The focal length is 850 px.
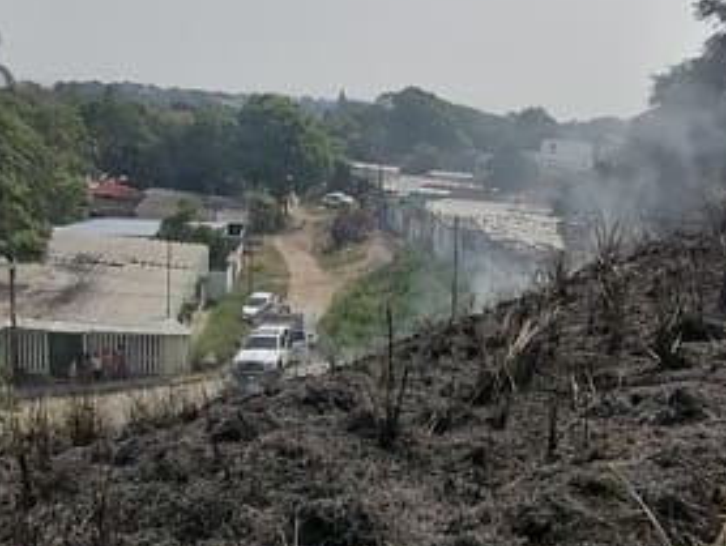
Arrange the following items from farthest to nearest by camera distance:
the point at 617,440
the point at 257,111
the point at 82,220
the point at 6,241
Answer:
the point at 257,111, the point at 82,220, the point at 6,241, the point at 617,440

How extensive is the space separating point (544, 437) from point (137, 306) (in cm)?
2304

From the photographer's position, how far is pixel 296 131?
6005 centimetres

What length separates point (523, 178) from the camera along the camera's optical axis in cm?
4836

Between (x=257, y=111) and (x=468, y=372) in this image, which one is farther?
(x=257, y=111)

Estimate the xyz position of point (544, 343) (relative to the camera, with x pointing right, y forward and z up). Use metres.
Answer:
(0.83, 3.87, -0.33)

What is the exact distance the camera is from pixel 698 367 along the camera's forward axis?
343cm

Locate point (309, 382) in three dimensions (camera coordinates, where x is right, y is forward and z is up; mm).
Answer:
(-251, 4021, -526)

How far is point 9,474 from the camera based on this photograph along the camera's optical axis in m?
3.51

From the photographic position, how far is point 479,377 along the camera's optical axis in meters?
3.71

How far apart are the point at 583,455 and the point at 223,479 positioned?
3.89ft

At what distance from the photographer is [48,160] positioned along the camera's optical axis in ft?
108

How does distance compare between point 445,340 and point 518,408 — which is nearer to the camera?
point 518,408

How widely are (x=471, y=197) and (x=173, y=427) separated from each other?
44.6 metres

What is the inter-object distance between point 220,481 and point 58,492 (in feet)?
2.32

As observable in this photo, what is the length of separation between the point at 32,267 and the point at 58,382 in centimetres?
722

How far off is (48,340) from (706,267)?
20.0 metres

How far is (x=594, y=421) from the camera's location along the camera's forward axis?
3001 millimetres

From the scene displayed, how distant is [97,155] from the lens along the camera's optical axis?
61059 mm

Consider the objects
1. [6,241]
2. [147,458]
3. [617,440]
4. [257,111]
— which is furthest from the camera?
[257,111]

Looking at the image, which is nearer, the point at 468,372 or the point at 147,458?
the point at 147,458

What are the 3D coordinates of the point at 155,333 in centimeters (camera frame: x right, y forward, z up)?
(-525, 2185, -158)

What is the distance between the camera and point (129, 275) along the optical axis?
91.8 feet
